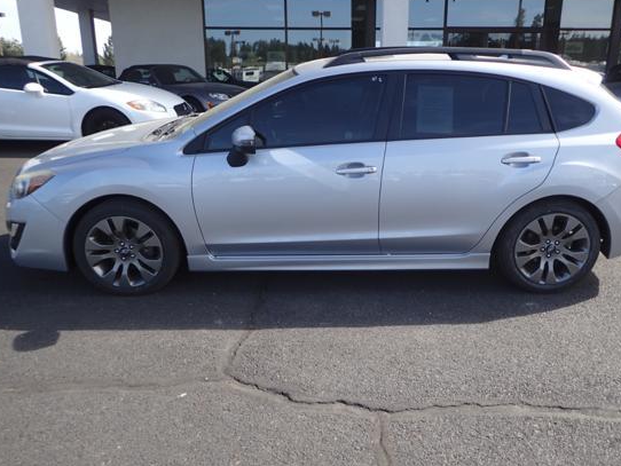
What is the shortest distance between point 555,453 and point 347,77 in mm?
2753

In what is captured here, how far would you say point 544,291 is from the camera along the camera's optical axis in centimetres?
427

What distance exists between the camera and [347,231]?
4.16 meters

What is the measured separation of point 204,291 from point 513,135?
8.32 feet

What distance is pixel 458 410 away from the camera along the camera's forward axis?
296cm

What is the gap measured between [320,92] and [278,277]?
1.51 m

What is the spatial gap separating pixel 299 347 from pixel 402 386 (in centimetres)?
73

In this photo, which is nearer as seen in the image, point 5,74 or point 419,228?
point 419,228

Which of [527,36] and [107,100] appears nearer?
[107,100]

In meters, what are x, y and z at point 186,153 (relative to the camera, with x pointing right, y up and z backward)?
(-0.87, 0.56, -4.17)

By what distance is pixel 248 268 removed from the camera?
4271 millimetres

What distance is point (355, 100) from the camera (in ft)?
13.7

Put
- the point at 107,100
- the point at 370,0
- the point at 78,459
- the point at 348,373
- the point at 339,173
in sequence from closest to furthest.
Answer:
the point at 78,459
the point at 348,373
the point at 339,173
the point at 107,100
the point at 370,0

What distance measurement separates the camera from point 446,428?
9.27 ft

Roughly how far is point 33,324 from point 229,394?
5.45ft

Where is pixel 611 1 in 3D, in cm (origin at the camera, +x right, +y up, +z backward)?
(923, 710, -1767)

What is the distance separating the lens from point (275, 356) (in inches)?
138

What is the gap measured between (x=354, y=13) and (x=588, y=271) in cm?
1503

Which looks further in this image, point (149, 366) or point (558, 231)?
point (558, 231)

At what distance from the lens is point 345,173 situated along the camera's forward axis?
4.03 metres

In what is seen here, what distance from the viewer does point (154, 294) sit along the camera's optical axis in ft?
14.4

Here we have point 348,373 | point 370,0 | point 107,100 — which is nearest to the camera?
point 348,373

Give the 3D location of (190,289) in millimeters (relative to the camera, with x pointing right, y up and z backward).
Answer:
(-910, -428, -4512)
